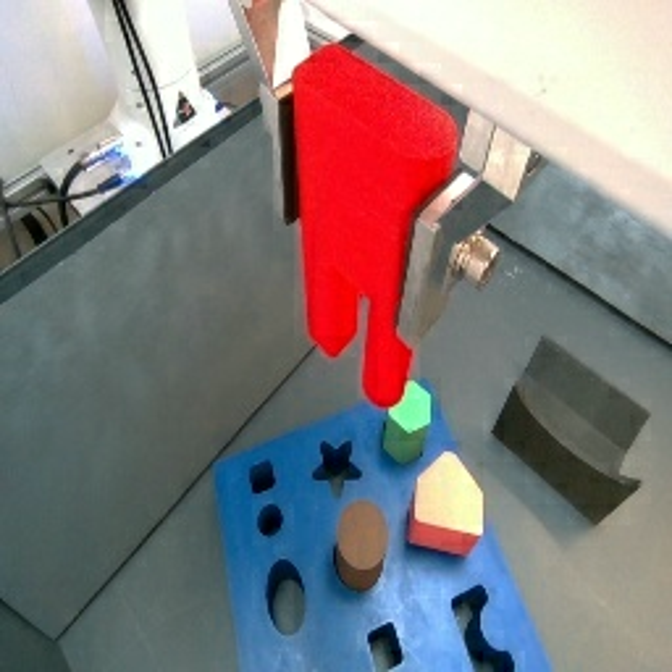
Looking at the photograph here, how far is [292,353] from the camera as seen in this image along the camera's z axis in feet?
1.63

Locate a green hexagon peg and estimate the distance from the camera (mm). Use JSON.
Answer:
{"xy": [405, 421], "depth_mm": 357}

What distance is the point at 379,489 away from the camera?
1.254 feet

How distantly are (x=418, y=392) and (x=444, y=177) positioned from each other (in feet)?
0.90

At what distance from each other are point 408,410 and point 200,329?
225 mm

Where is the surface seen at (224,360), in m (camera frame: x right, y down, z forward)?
(-0.114, 0.018, 0.451)

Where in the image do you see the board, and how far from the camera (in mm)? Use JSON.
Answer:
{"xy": [282, 500], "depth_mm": 379}

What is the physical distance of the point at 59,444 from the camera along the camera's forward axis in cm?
36.7

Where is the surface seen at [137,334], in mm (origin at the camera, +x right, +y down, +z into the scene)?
(-187, -3, 403)

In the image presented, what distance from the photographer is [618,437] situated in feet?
1.46

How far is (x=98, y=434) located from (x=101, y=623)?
13.2cm

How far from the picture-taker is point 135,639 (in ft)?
1.22

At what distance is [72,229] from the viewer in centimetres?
37.7

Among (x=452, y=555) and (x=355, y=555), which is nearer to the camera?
(x=355, y=555)

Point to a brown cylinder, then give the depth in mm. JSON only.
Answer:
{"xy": [358, 544], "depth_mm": 311}

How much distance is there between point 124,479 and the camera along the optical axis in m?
0.40

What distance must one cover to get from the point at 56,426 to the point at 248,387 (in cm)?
18.4

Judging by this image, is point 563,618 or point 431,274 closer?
point 431,274

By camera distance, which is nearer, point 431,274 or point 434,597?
point 431,274

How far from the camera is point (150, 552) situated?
0.41m
